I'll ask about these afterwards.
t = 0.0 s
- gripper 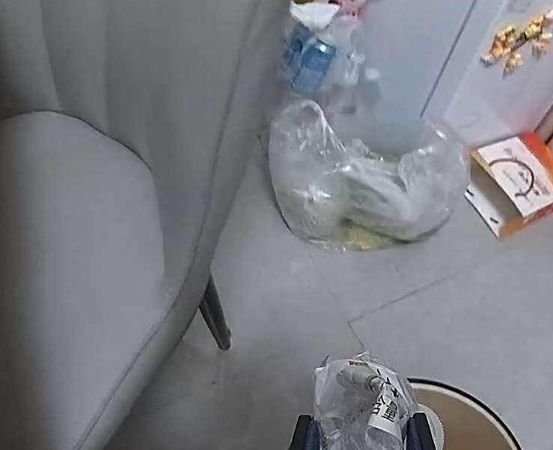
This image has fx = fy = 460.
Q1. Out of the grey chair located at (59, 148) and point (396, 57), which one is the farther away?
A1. Point (396, 57)

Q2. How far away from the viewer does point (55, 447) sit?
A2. 0.298 meters

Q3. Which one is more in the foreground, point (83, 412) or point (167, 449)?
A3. Point (83, 412)

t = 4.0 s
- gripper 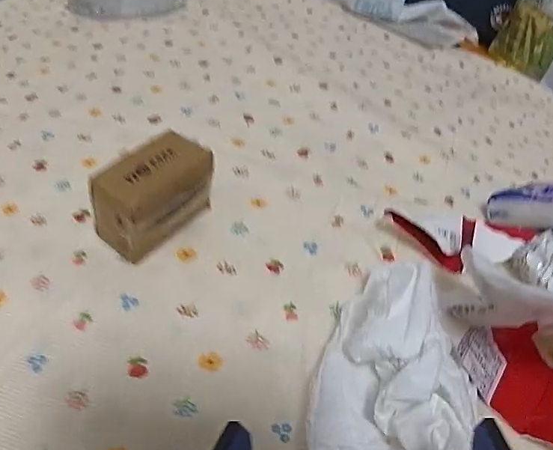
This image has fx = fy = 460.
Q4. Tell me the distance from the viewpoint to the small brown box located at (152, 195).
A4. 0.164 meters

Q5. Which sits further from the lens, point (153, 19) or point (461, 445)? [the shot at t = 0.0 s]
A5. Point (461, 445)

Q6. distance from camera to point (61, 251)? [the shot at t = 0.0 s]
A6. 0.390 meters

